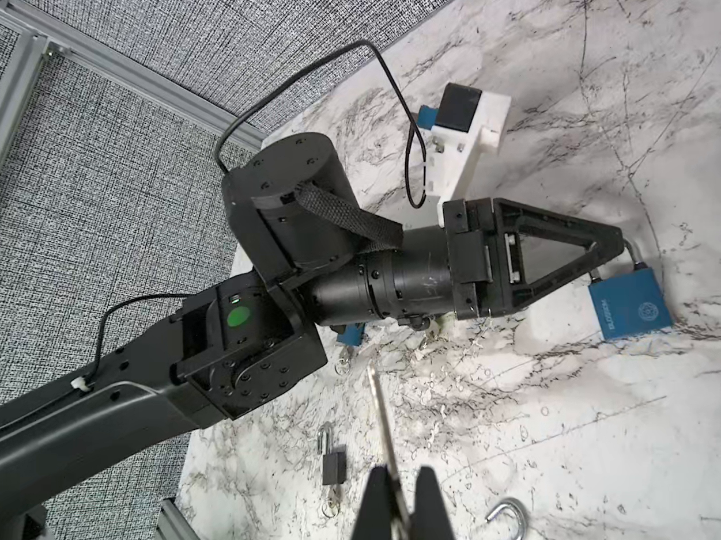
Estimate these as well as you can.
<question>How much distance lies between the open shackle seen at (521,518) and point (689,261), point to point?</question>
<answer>18.8 cm.</answer>
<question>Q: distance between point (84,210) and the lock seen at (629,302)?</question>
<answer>87.9 cm.</answer>
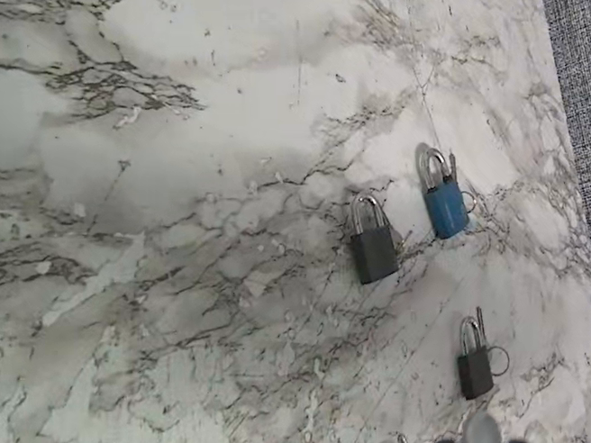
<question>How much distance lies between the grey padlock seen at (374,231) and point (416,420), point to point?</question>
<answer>11.3 cm.</answer>
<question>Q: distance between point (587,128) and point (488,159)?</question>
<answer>32.6 cm.</answer>
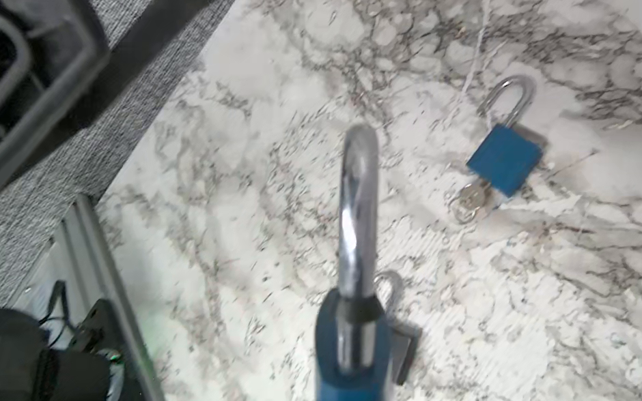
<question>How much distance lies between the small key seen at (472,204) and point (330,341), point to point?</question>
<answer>24.4 cm.</answer>
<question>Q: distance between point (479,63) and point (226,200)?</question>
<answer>27.6 cm.</answer>
